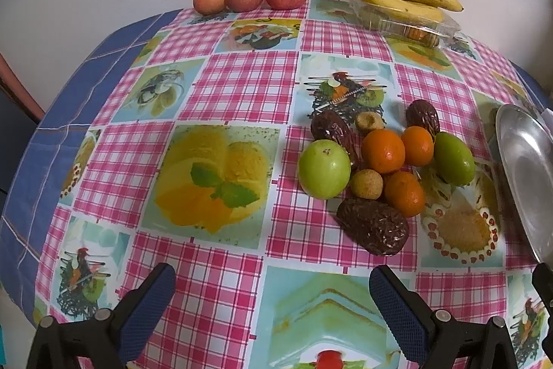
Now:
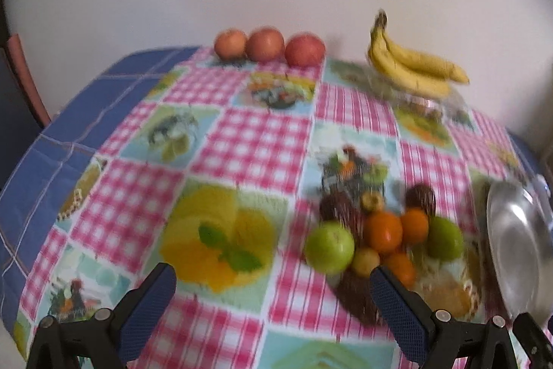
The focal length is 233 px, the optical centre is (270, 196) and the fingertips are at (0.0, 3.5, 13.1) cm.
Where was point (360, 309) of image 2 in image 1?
[365, 236]
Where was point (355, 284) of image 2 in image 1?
[358, 209]
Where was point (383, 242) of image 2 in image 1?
[384, 160]
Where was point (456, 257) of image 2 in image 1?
[469, 180]
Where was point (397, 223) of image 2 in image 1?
[397, 140]
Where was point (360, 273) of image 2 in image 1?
[362, 196]
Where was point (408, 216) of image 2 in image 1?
[409, 133]
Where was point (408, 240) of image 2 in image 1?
[413, 159]
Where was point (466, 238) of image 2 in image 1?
[478, 162]
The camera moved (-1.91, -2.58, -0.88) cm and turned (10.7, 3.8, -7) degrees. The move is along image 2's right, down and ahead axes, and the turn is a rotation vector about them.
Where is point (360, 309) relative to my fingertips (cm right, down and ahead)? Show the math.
Same point in image 1: (365, 236)
Lens distortion: too large to triangulate
Estimated depth: about 15.3 cm
Right of the camera: about 6.8 cm
Down from the camera: about 8.6 cm
From the fingertips = (right, down, depth) - fingertips = (6.8, 8.6, 15.3) - (0.0, 3.5, 13.1) = (6.8, 5.1, 2.2) cm
If I closed now, would that point be between the fingertips? no
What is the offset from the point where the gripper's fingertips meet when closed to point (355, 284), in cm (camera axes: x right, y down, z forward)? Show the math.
Same point in image 1: (358, 209)
Lens distortion: too large to triangulate
Estimated depth: about 16.6 cm
Right of the camera: about 6.8 cm
Down from the camera: about 7.0 cm
From the fingertips = (right, down, depth) - fingertips = (6.8, 7.0, 16.6) - (0.0, 3.5, 13.1) = (6.8, 3.5, 3.5) cm
If I closed now, would that point be between the fingertips? no
